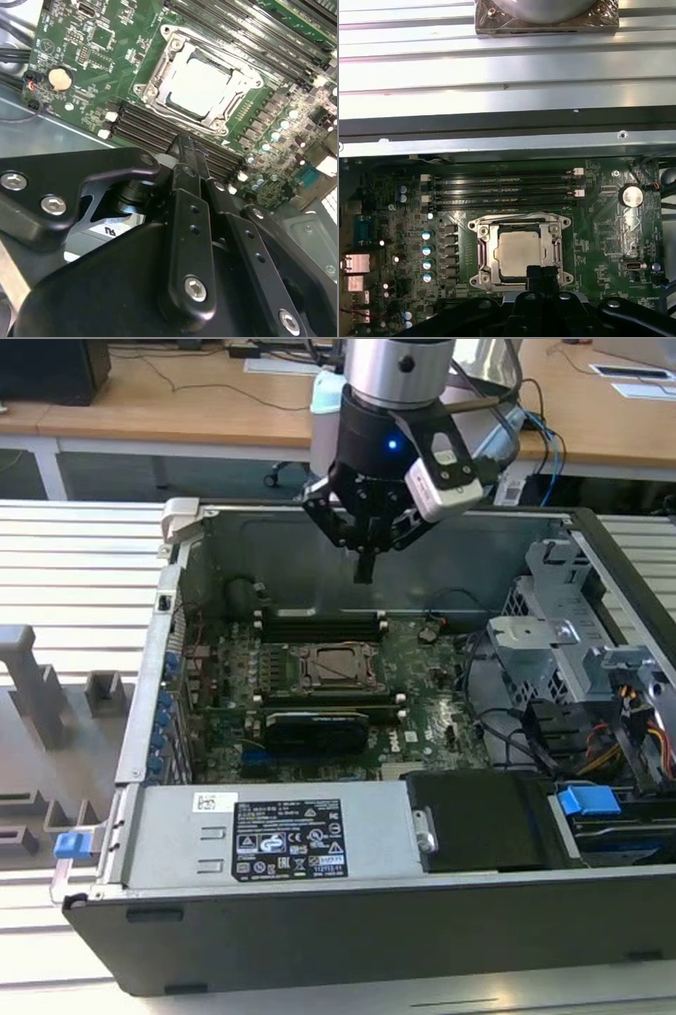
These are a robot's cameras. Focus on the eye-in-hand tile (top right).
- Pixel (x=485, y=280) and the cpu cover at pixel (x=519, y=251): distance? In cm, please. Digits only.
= 4.5
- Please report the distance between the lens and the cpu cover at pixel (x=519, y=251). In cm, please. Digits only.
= 26.9
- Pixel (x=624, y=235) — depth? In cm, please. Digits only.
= 27.0
